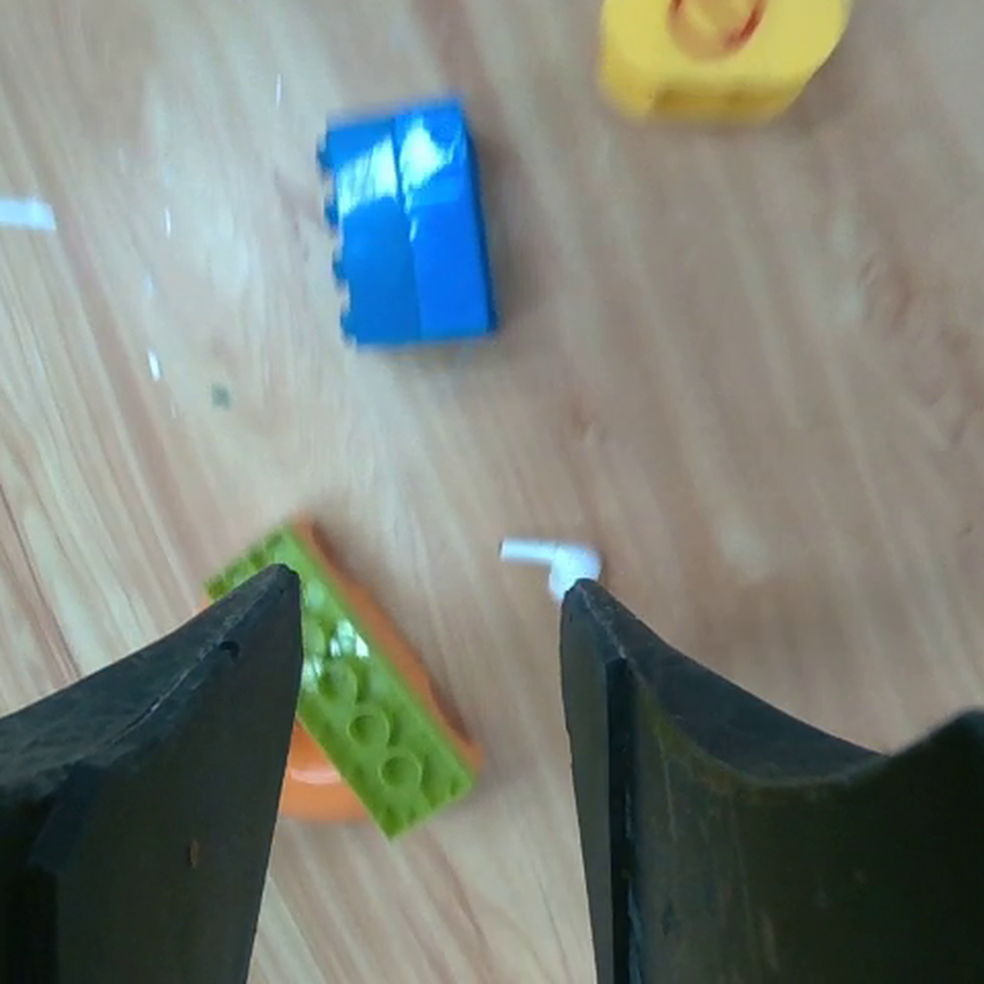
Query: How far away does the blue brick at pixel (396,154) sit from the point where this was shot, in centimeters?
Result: Maybe 24.4 cm.
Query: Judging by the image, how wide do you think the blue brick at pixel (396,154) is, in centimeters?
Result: Around 4.0 cm across.
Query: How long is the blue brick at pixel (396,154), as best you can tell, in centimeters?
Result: I make the blue brick at pixel (396,154) about 6.4 cm.
